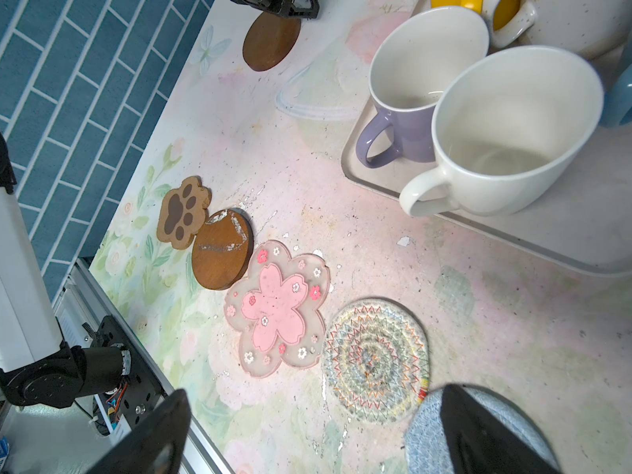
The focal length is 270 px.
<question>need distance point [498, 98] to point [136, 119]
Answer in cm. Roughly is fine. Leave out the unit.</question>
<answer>67</answer>
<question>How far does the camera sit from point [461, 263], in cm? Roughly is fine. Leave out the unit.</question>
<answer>25</answer>
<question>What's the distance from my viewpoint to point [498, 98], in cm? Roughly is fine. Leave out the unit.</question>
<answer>20</answer>
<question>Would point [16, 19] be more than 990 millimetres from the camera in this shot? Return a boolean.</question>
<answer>False</answer>
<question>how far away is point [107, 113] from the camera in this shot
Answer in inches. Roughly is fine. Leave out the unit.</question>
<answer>22</answer>
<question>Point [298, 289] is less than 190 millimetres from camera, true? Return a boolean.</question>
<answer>False</answer>
